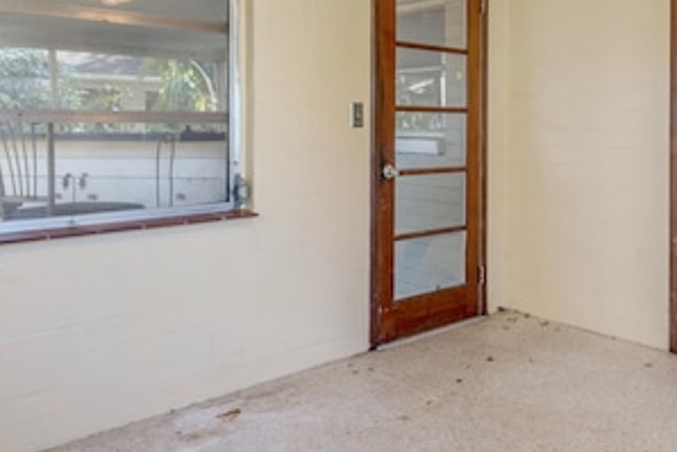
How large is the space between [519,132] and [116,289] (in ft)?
7.98

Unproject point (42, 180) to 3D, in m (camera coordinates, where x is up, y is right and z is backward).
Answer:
(0.20, -1.11, -2.83)

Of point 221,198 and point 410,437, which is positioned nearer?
point 410,437

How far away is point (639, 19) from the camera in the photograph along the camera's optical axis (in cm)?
323

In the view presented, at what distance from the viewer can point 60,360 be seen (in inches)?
112

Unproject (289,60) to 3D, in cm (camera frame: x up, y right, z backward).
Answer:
(82, -23, -322)

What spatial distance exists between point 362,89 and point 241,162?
0.75 meters

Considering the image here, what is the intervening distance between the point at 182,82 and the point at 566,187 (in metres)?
2.23

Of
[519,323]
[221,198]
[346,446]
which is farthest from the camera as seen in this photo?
[519,323]

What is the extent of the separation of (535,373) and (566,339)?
0.55 m

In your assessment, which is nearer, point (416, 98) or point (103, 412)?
point (103, 412)

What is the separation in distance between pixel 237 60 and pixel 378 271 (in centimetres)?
133

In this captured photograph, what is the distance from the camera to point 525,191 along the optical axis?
13.2ft

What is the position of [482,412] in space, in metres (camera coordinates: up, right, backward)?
(-0.79, 0.64, -2.87)

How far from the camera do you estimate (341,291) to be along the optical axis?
3.56m

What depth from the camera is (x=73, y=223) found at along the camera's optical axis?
9.48 ft

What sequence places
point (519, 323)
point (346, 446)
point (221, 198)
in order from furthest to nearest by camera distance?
point (519, 323)
point (221, 198)
point (346, 446)

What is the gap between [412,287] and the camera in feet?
12.6

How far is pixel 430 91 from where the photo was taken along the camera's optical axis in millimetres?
3749

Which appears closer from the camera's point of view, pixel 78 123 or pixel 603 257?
pixel 78 123

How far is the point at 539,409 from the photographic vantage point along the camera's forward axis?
2848 mm

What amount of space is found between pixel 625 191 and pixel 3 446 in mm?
3011

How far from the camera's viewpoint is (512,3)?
12.9ft
